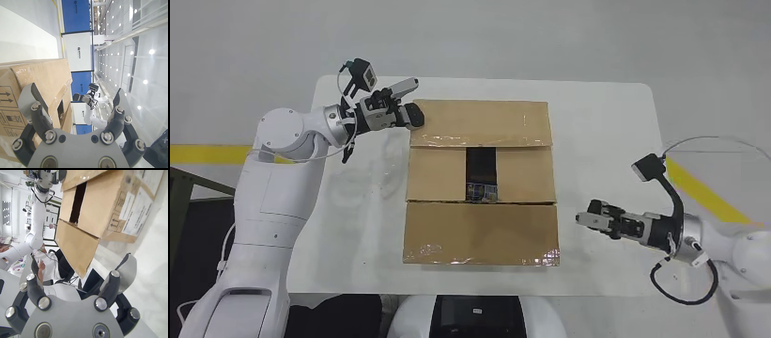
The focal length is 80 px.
Compute the depth of the point at [31, 241] in camera coordinates. Answer in a sentence.
Seen from the camera, the point at [31, 241] lies at a depth of 47.2 centimeters.
What distance separates the box near [91, 206] from the camera? Answer in a sentence.
From where the picture was taken, the box near [91, 206] is about 17.7 centimeters away.
i need the depth for the point at [18, 185]
Answer in a sentence.
The point at [18, 185] has a depth from the camera of 443.3 centimeters.
Tell me how far into the scene the point at [61, 275] sits, measured from the camera. Answer in a sentence.
The point at [61, 275] appears at a camera distance of 87.6 centimeters.
Now determine: the point at [2, 213] or the point at [17, 257], which is farther from the camera? Answer in a sentence.
Of the point at [2, 213] and the point at [17, 257], the more distant from the viewpoint is the point at [2, 213].
